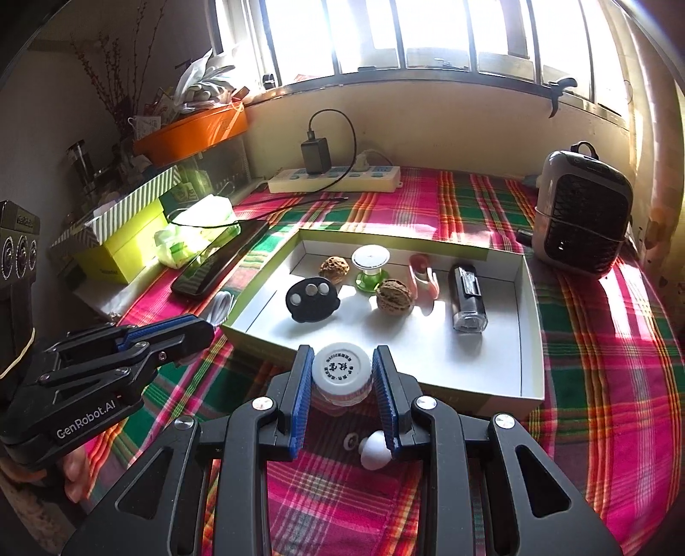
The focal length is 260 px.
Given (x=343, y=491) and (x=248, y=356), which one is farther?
(x=248, y=356)

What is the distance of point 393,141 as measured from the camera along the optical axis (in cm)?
47.5

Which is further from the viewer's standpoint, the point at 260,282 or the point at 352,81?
the point at 352,81

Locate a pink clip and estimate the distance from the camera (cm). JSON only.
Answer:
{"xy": [422, 278], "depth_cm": 23.1}

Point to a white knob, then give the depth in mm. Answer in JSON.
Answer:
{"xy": [375, 449], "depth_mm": 126}

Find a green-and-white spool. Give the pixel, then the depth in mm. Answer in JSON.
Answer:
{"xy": [370, 265], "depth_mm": 227}

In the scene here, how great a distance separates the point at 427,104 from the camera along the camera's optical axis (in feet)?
1.31

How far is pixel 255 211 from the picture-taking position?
17.30 inches

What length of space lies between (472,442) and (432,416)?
0.02 m

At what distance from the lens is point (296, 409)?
7.7 cm

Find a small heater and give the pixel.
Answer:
(582, 214)

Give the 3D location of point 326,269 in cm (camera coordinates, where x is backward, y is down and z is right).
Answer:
(-24.8, -1.7, -1.3)

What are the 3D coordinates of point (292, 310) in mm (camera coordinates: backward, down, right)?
(-222, 20, -41)

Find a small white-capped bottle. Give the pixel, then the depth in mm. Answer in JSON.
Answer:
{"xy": [341, 370], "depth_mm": 108}

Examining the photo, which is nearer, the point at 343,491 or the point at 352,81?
the point at 343,491

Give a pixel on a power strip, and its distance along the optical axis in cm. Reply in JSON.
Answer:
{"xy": [334, 180], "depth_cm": 44.0}

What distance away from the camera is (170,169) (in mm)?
379

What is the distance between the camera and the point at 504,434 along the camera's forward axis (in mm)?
57

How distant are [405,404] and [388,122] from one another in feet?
1.74

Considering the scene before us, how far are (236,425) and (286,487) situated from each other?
0.355ft

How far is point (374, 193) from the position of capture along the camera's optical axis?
419 mm

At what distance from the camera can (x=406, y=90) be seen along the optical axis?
15.42 inches

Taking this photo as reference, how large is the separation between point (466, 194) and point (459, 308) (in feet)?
0.92
